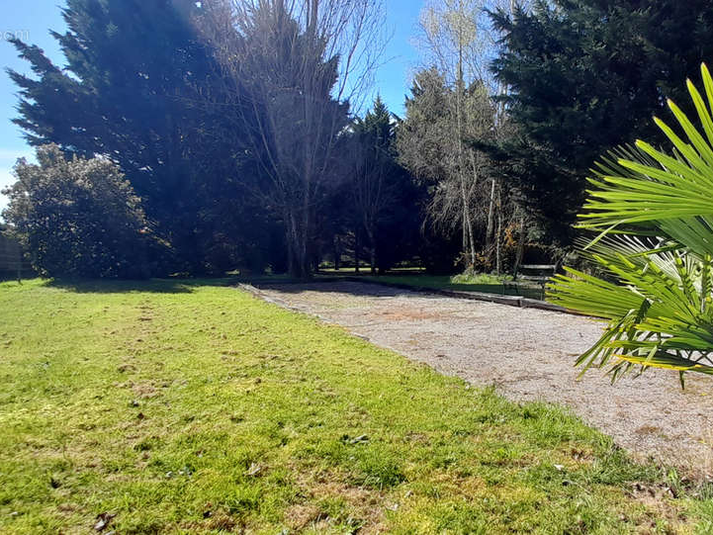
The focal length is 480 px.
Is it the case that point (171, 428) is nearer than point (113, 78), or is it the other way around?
point (171, 428)

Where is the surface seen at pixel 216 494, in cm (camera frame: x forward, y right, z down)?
(230, -59, 100)

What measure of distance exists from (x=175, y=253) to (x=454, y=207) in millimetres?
11680

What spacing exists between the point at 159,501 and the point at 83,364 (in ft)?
10.2

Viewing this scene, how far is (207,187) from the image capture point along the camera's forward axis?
22.1 meters

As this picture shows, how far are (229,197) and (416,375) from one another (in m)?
19.5

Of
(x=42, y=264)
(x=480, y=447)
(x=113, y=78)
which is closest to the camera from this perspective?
(x=480, y=447)

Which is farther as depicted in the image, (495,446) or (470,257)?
(470,257)

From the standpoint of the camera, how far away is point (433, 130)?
61.5 ft

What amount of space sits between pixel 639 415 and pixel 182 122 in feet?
73.1

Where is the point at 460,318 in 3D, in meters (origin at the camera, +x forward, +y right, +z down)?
(7.98, 1.79, 0.87)

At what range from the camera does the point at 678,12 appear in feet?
27.7

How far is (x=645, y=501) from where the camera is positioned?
1.92 metres

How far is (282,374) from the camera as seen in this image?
437 cm

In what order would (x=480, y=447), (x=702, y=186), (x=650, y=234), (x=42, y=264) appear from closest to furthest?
(x=702, y=186) < (x=650, y=234) < (x=480, y=447) < (x=42, y=264)

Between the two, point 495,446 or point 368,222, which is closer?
point 495,446

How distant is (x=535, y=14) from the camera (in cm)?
1212

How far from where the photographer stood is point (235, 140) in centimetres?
2081

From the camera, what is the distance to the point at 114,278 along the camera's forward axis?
18386 millimetres

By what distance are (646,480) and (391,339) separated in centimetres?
426

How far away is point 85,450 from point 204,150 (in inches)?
808

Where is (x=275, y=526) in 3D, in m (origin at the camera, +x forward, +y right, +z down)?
(2.04, -0.30, 1.04)

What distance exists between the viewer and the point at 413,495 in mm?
2157
